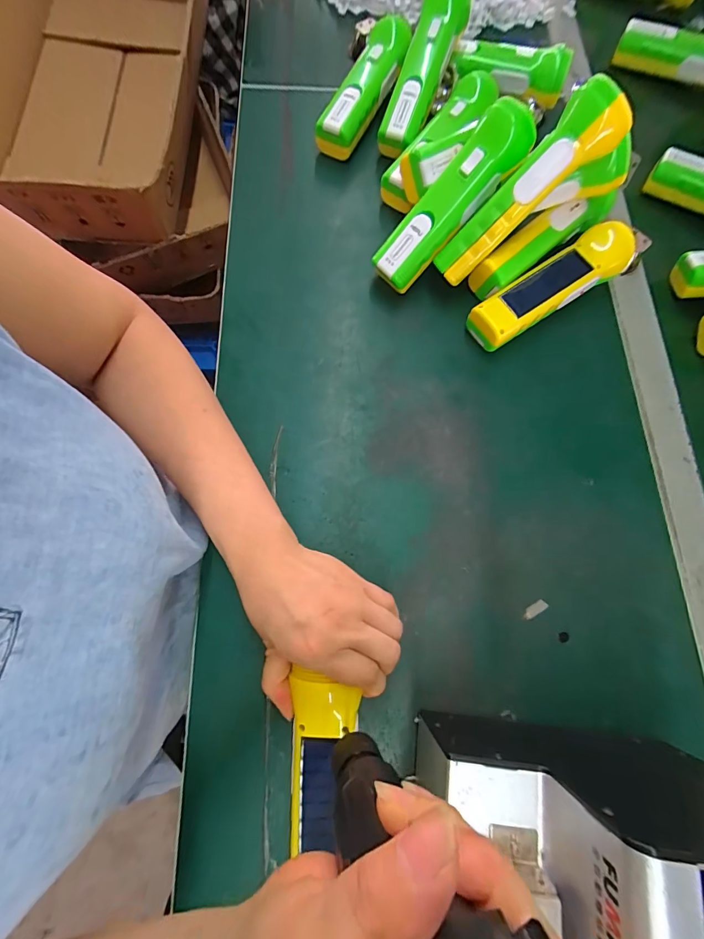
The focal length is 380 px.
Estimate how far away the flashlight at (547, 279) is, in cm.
36.8
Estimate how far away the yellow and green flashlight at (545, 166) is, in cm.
32.6
